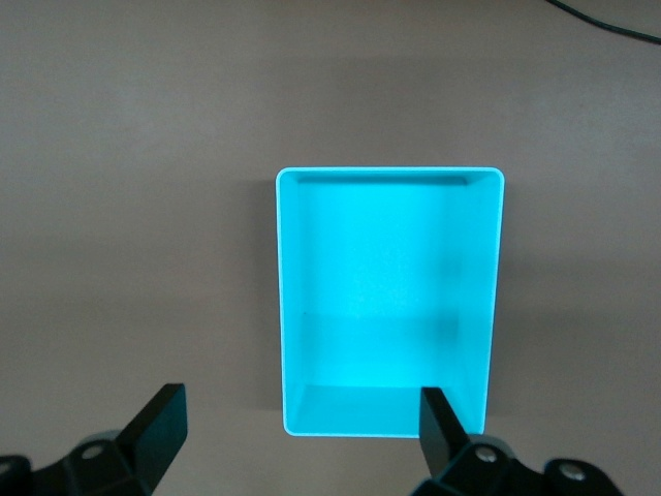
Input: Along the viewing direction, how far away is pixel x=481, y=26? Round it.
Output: 48 centimeters
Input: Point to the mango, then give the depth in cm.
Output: I don't see the mango anywhere in the frame.
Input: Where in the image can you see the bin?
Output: x=489, y=301
